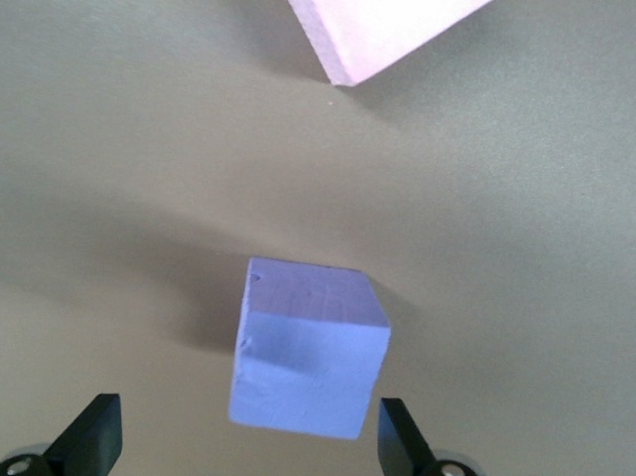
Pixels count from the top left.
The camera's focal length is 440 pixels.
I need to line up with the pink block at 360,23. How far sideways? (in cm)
3.5 cm to the right

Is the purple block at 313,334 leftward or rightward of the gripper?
right

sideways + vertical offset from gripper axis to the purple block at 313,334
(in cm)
2.4 cm to the right / 3.0 cm up

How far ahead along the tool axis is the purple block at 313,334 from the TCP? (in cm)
0.9 cm

